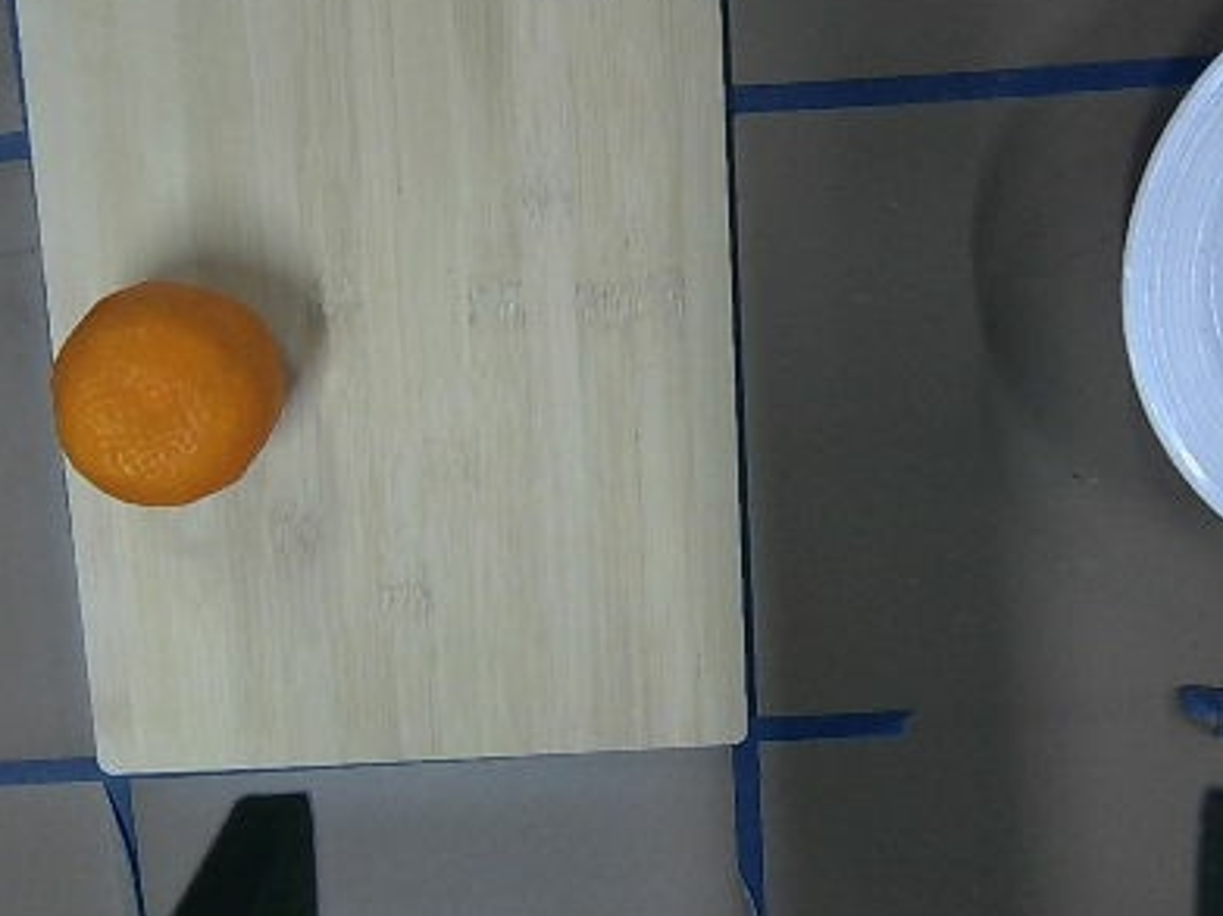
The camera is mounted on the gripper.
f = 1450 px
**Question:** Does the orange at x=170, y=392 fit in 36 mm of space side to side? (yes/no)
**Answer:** No

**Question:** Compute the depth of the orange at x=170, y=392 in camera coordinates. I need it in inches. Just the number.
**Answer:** 17.7

